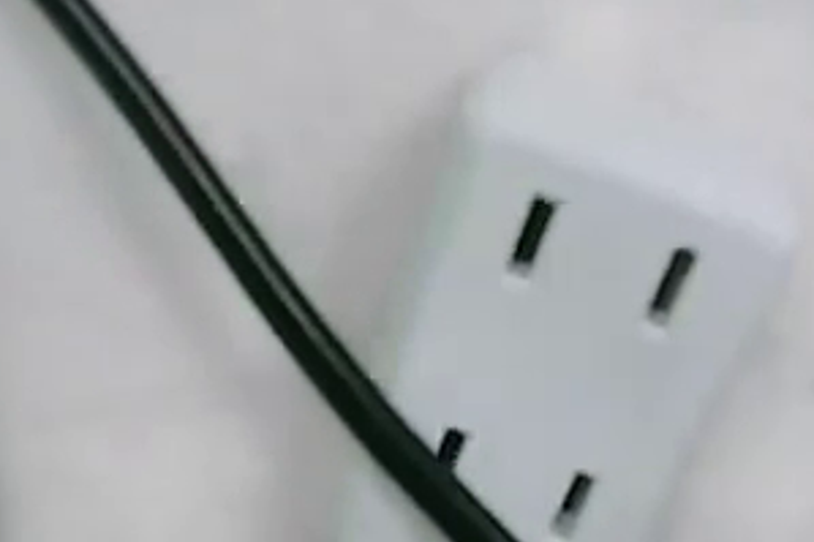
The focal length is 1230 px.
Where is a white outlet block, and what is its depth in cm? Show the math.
Location: (600, 273)
Opposite edges: (399, 315), (704, 416)
Size in the image = √((704 − 399)² + (416 − 315)²) = 321 px
True size ≈ 3.1 cm
Distance = focal length × true size ÷ size in the image = 1230 × 3.1 ÷ 321 = 11.9 cm
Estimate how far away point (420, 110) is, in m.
0.113
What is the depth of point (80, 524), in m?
0.131
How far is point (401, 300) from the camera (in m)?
0.119
